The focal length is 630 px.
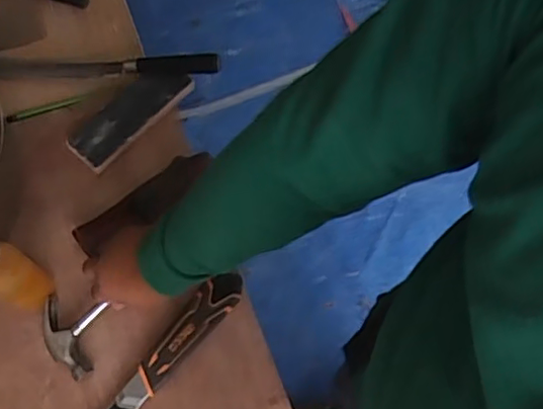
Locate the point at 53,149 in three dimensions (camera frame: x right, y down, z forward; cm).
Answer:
(-27.6, -7.0, 79.2)

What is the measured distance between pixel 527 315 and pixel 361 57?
162mm

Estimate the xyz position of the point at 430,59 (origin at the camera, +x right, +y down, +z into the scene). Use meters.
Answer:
(0.074, -0.068, 0.298)

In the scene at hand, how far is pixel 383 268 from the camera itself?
4.510 feet

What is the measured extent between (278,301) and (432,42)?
3.599 feet

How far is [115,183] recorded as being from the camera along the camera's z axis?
80.0 centimetres

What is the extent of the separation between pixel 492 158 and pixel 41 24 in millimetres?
769

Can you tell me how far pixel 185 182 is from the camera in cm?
72.4

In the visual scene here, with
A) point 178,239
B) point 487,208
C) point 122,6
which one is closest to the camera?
point 487,208

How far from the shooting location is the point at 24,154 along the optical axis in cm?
78.3

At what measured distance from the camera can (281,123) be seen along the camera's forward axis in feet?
1.318

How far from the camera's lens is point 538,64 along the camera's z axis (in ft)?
0.767

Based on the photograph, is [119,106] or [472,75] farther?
[119,106]

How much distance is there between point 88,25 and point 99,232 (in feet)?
1.060

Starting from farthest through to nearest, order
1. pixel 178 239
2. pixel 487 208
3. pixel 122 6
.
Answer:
pixel 122 6, pixel 178 239, pixel 487 208

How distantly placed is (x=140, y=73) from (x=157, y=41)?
0.742m

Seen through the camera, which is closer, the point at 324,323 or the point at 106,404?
the point at 106,404

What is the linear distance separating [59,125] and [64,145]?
0.026m

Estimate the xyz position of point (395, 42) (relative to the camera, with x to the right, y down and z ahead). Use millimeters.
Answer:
(61, -80, 315)

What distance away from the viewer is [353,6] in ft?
5.141

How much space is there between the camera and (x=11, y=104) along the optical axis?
82.7 cm

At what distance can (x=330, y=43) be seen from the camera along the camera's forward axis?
5.479ft

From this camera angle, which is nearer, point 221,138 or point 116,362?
point 116,362
